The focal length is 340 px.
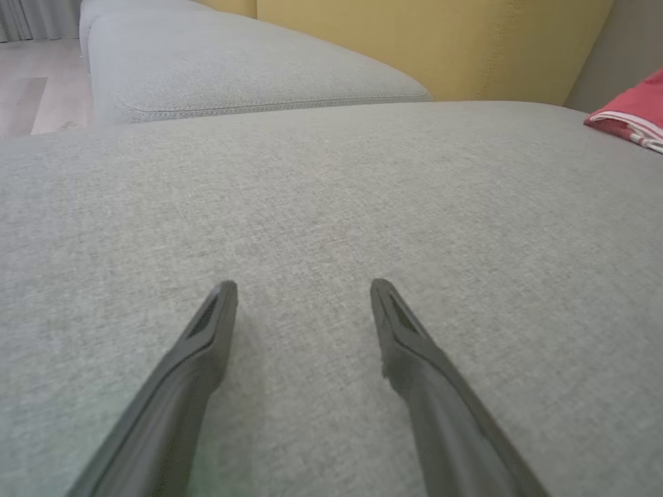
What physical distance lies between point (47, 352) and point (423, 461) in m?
0.101

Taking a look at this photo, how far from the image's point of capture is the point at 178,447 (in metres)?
0.060

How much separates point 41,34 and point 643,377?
12.210 feet

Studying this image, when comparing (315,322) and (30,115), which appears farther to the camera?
(30,115)

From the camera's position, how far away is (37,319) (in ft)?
0.302

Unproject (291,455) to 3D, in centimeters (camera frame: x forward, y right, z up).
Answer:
(7.7, -0.9, -4.9)

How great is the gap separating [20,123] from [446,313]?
1.608m

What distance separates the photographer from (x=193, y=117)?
42.5cm

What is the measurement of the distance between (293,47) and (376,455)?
26.95 inches

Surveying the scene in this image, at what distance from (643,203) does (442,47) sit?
0.569m

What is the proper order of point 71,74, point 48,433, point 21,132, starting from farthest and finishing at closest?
1. point 71,74
2. point 21,132
3. point 48,433

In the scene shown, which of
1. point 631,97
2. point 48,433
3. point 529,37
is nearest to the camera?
point 48,433

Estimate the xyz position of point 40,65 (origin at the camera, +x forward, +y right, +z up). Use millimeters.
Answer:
(1771, -1654, 1051)

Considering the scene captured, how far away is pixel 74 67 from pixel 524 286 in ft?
8.168

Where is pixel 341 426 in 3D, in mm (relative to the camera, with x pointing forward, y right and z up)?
(84, 3, -45)

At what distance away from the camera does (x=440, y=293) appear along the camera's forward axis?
0.412ft

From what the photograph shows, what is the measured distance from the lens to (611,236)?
0.177m

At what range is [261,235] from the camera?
0.137 m

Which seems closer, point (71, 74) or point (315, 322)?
point (315, 322)

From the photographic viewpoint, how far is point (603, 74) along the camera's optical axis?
0.669 metres

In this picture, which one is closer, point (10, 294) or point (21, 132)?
point (10, 294)

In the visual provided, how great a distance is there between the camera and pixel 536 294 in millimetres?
133

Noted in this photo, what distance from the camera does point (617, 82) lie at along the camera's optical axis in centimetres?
65.6
